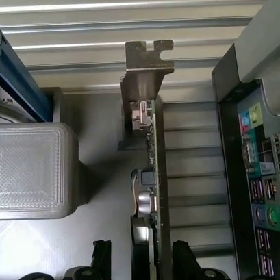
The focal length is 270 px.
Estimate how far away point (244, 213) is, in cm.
20.1
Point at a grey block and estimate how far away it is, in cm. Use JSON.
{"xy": [25, 170], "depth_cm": 7.7}
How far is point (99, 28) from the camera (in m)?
0.246
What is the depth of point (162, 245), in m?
0.131
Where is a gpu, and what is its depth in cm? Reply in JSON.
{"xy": [152, 186], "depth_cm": 14.6}
